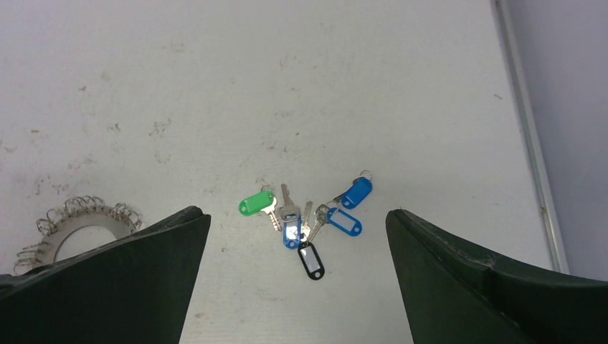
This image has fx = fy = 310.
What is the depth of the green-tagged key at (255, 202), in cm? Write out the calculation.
Real span ≈ 4.9 cm
Opposite edges: (239, 211), (273, 194)
Span in pixels = √((273 - 239)² + (211 - 194)²) = 38 px
Depth = focal length · real span / span in pixels = 310 · 4.9 / 38 = 40.0 cm
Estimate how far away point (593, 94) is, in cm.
38.3
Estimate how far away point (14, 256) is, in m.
0.405
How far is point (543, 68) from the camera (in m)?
0.461
